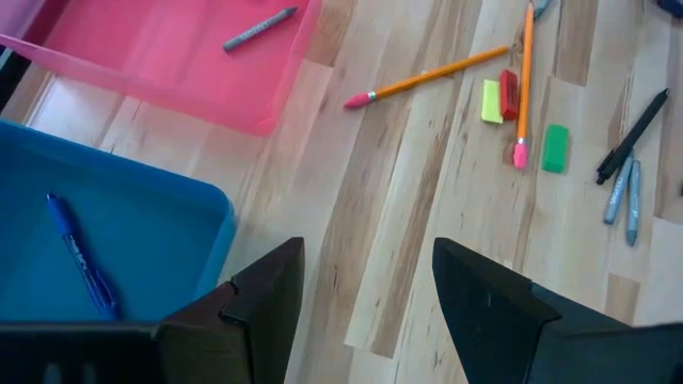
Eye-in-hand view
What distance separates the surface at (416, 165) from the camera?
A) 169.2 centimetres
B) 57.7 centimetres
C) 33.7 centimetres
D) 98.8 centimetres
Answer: C)
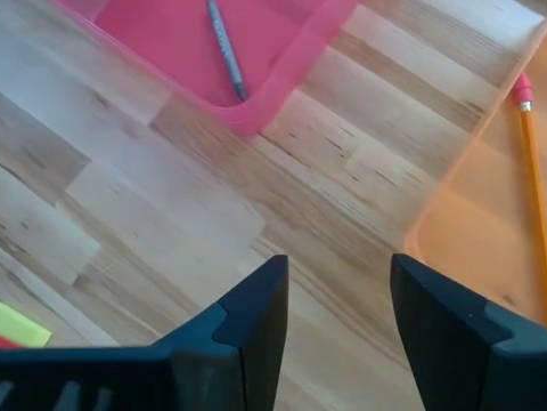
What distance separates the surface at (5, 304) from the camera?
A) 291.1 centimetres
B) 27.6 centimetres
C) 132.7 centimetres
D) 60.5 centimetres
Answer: B)
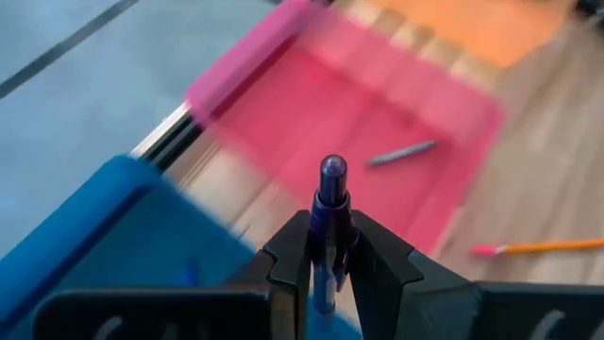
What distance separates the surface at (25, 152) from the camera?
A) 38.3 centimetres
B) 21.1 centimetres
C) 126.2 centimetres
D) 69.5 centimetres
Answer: C)
